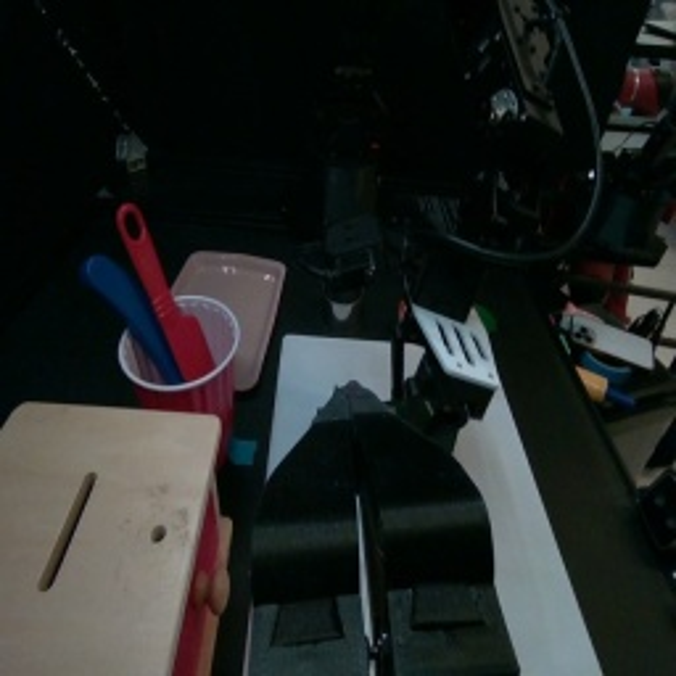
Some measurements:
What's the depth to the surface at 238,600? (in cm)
7.2 cm
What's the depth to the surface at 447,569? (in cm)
7.2 cm
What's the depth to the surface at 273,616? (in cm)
7.2 cm
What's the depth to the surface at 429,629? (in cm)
7.1 cm
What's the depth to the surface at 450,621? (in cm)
7.1 cm
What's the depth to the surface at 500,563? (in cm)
7.1 cm
